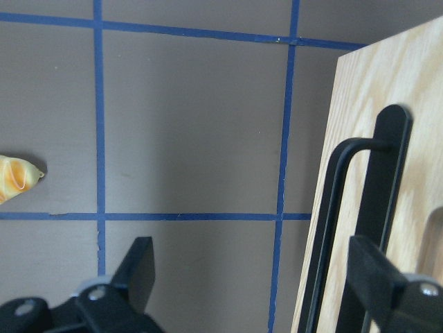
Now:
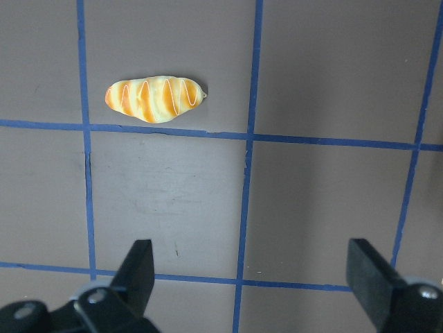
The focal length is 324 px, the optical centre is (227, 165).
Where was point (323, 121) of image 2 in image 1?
[181, 196]
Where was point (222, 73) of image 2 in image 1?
[62, 149]
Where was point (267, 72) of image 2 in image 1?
[114, 147]
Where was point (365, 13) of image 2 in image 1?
[213, 87]
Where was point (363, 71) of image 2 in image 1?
[217, 144]
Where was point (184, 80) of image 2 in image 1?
[11, 161]
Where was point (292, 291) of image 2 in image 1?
out of view
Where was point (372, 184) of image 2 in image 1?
[238, 258]
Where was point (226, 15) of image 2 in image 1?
[62, 88]
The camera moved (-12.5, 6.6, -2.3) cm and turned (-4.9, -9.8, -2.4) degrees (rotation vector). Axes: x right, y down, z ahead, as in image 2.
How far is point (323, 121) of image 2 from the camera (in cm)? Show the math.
Match in image 1: (181, 196)
Lens distortion: small
Without the rotation = (181, 196) rotated by (4.9, 9.8, 2.4) degrees = (236, 167)
Shift in x = 236 - 323 = -87 px
Pixels from centre = 236 - 227 = 9 px
Depth = (focal length * move right - pixels from centre * move ahead) / shift = (324 * (-12.5) - 9 * (-2.3)) / (-87) = (-4050 - (-20.7)) / (-87) = -4029.3 / (-87) = 46.3 cm
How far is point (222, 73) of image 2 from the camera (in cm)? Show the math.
Match in image 1: (62, 149)
Lens distortion: small
Without the rotation = (62, 149) rotated by (4.9, 9.8, 2.4) degrees = (127, 118)
Shift in x = 127 - 222 = -95 px
Pixels from centre = 127 - 227 = -100 px
Depth = (focal length * move right - pixels from centre * move ahead) / shift = (324 * (-12.5) - (-100) * (-2.3)) / (-95) = (-4050 - 230) / (-95) = -4280 / (-95) = 45.1 cm
